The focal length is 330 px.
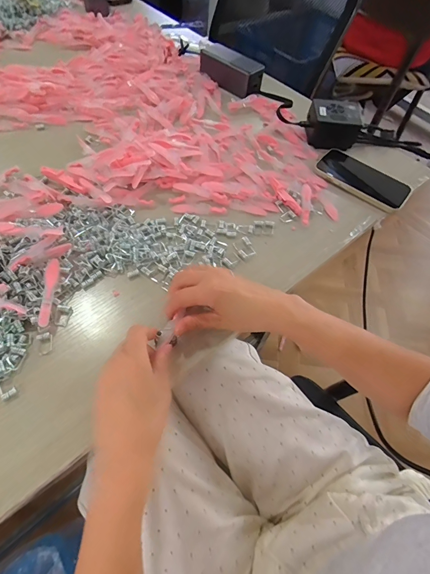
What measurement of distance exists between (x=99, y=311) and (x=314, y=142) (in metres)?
0.442

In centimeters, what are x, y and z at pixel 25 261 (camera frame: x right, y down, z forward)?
(-21.5, -2.9, 36.6)

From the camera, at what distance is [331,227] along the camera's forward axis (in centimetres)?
46.2

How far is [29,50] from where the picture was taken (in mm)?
658

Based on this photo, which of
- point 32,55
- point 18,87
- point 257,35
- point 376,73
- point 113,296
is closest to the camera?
point 113,296

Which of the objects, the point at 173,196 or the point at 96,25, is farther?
the point at 96,25

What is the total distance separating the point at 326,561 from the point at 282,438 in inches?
4.81

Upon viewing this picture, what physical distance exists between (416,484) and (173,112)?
0.764 metres

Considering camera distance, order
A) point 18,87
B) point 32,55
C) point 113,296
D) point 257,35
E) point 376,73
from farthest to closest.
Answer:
1. point 257,35
2. point 376,73
3. point 32,55
4. point 18,87
5. point 113,296

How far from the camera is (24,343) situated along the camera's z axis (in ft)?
1.115

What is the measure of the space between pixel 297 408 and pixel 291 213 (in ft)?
0.870

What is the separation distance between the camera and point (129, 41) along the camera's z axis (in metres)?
0.677

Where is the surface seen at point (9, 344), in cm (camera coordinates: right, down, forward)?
(-21.1, 5.9, 33.3)

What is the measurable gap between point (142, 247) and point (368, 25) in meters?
1.335

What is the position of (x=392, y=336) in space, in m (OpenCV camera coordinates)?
(0.651, 0.182, 1.206)

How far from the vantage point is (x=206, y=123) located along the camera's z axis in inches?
22.02

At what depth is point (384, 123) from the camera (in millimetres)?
1931

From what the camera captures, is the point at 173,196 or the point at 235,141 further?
the point at 235,141

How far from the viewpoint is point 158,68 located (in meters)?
0.630

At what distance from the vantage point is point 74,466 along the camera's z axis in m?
0.292

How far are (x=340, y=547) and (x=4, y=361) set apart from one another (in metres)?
0.401

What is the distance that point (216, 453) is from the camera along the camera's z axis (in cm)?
44.8

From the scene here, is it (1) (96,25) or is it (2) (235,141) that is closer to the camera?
(2) (235,141)
